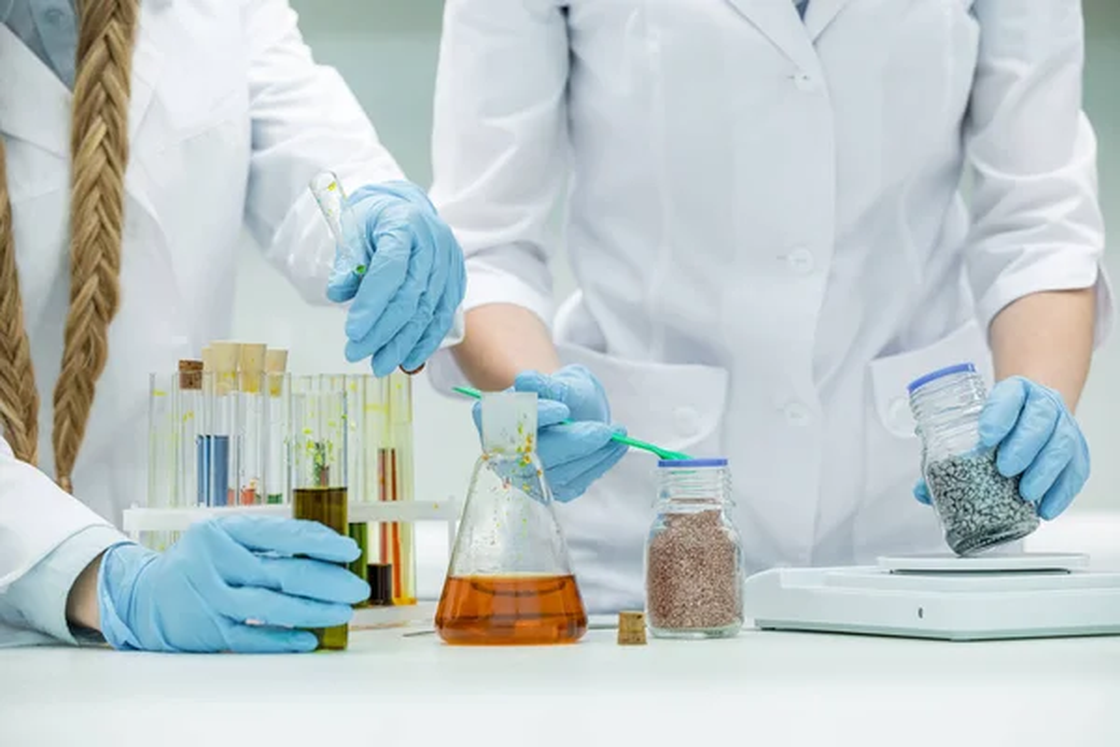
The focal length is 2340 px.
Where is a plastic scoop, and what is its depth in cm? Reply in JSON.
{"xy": [615, 437], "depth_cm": 170.8}
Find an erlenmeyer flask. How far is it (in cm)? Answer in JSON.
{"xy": [510, 544], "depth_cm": 151.6}
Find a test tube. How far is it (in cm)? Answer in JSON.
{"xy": [320, 467], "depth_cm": 160.6}
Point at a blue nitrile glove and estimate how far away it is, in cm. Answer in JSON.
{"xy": [230, 589], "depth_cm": 147.1}
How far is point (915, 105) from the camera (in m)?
2.022
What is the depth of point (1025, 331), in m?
2.020
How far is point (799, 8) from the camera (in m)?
2.057
